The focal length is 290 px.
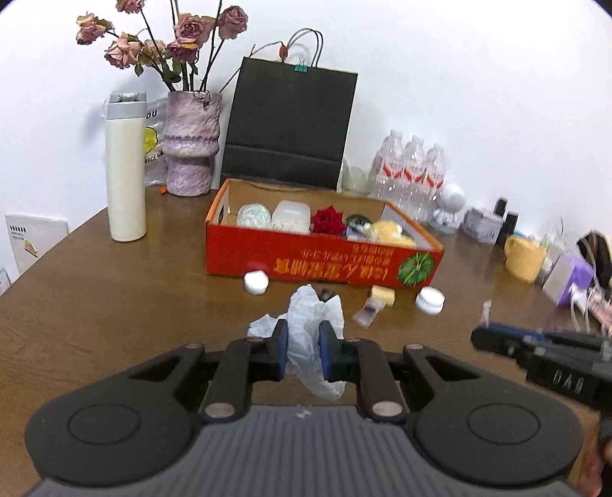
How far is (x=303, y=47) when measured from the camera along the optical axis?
1.785 ft

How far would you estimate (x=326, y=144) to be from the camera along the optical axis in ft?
1.83

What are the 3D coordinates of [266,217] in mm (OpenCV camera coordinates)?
(-59, -60, 435)

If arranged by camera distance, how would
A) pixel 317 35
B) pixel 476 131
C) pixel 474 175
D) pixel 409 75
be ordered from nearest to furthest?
1. pixel 317 35
2. pixel 409 75
3. pixel 476 131
4. pixel 474 175

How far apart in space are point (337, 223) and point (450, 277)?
22.7 centimetres

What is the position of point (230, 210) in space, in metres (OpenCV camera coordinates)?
(-0.142, -0.088, 0.532)

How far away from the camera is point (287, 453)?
4.6 centimetres

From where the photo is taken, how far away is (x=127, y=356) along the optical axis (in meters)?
0.21

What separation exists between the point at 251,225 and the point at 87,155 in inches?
24.76

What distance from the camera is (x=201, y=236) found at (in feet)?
1.44

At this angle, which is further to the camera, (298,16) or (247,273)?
(298,16)

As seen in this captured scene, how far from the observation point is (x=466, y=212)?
2.488 feet

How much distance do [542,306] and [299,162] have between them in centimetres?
60.1

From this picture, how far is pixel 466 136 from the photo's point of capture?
654mm

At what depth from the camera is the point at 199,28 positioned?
350mm

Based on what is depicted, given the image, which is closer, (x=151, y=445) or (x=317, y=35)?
(x=151, y=445)

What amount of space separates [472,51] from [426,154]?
358 mm
